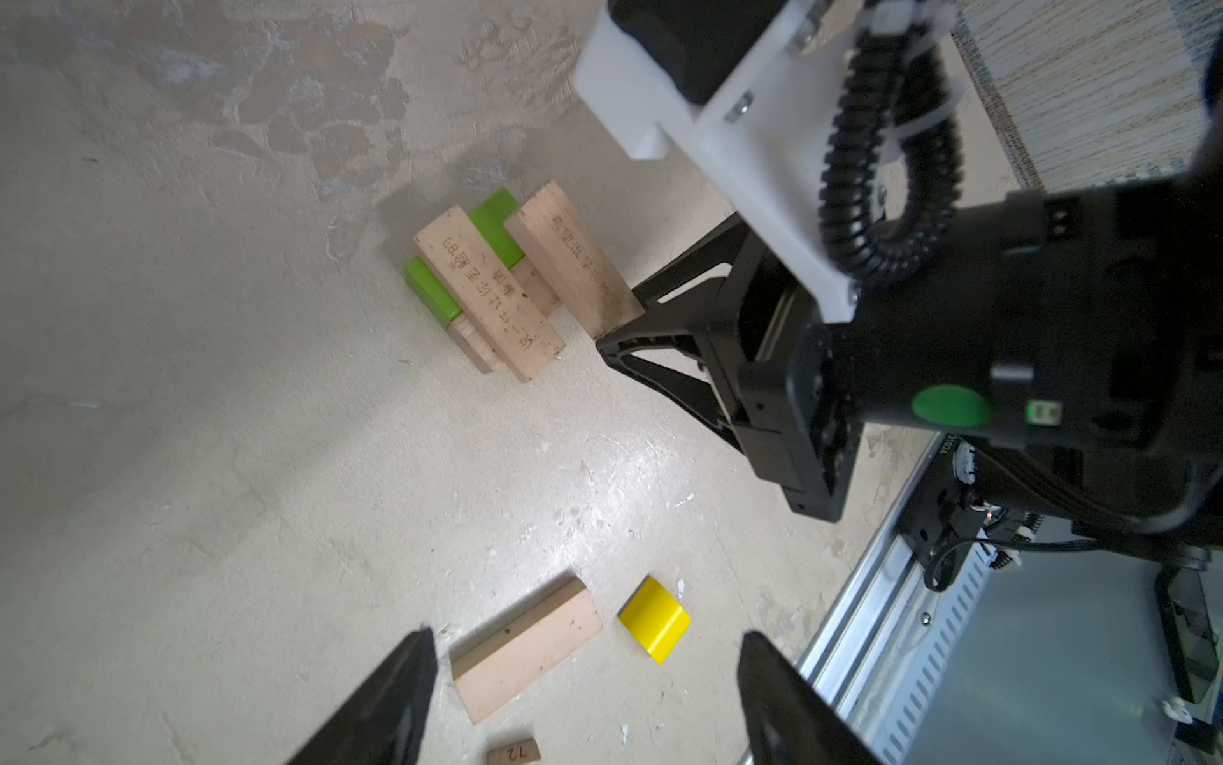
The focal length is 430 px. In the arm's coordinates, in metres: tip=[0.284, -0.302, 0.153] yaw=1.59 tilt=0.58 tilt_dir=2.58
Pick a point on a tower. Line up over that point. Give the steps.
Tower: at (489, 292)
Going straight down, the gripper lands at: (491, 475)
Gap right in the image ≈ -0.007 m
Gap up in the image ≈ 0.083 m
Image right, in the arm's axes = (cos(yaw), sin(yaw)) = (cos(1.59), sin(1.59)) = (-0.019, 1.000)
Image up, in the arm's axes = (-sin(yaw), cos(yaw)) = (-1.000, -0.019)
Move = gap right * image right + gap up * image up = -0.007 * (-0.019, 1.000) + 0.083 * (-1.000, -0.019) = (-0.083, -0.009) m
New position = tip + move = (0.284, -0.302) + (-0.083, -0.009) = (0.201, -0.311) m
Distance to move = sqrt((-0.083)^2 + (-0.009)^2) = 0.083 m
Lined up before moving (within 0.02 m)? 0.083 >= 0.02, so no
